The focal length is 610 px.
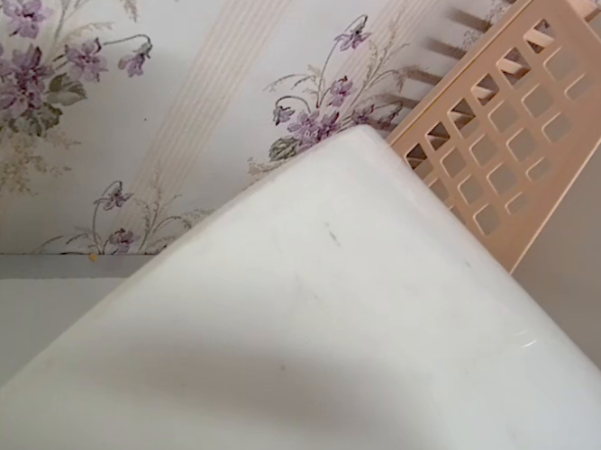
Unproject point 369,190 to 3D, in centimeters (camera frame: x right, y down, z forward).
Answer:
(1.8, -0.9, 16.1)

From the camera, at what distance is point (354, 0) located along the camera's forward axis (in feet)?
1.167

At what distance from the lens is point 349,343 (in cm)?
13.6

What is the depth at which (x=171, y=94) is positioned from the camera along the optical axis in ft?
1.146

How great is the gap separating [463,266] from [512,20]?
0.246m

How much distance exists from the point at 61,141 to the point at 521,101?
0.267 meters

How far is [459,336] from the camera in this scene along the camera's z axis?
0.153 m

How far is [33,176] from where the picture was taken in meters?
0.347

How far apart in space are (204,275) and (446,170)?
0.301 m

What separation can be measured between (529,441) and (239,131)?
290 millimetres

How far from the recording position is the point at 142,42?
0.314 metres

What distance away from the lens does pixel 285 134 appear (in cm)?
42.4

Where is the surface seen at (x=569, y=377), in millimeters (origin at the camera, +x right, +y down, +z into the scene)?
(69, 37, 165)

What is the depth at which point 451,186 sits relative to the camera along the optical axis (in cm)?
39.4

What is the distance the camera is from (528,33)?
358mm

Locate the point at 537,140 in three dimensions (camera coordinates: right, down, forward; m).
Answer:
(0.133, -0.046, 0.353)
